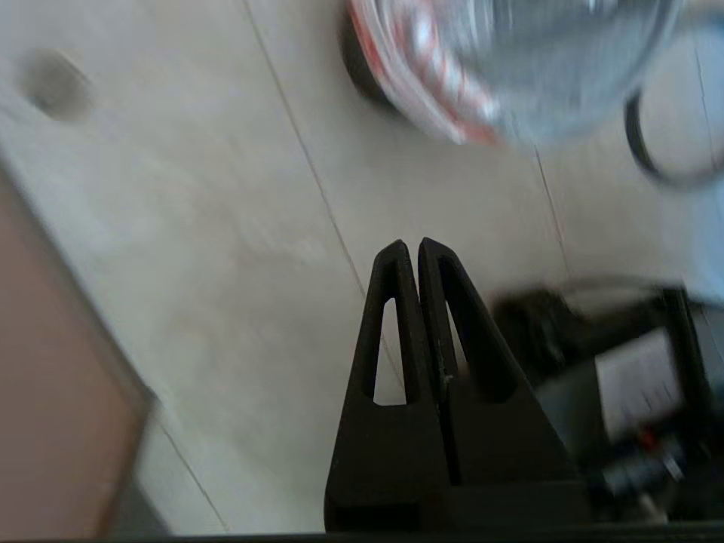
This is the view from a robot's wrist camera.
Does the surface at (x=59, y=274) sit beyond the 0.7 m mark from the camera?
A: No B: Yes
A: No
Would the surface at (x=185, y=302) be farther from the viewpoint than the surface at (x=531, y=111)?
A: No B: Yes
B: Yes
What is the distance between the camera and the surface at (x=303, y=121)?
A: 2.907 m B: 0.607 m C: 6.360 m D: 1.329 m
B: 0.607 m
